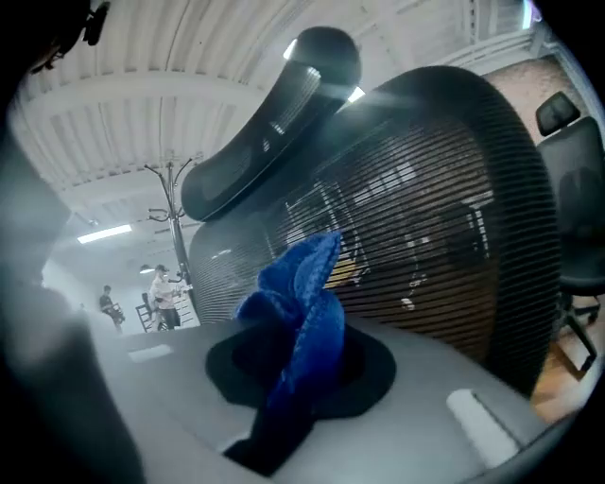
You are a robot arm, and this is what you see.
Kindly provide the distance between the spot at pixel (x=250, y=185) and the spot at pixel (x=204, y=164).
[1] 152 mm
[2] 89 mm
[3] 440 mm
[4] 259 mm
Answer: 1
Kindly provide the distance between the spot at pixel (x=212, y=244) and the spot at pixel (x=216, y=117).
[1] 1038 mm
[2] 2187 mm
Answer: 2
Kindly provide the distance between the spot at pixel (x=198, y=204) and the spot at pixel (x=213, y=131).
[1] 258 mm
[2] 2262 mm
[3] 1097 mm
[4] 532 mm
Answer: 2
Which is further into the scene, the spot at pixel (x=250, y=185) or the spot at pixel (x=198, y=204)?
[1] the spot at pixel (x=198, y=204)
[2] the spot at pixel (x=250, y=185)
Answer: 1
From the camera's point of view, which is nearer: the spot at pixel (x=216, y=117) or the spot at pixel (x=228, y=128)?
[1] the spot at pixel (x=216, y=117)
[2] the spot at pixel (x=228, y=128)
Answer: 1
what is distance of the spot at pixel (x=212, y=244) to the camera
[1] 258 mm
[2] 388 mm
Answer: 1
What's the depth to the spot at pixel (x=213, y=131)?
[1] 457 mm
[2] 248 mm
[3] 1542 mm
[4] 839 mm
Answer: 3
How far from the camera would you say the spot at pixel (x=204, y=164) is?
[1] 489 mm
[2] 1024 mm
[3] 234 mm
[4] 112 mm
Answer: 3
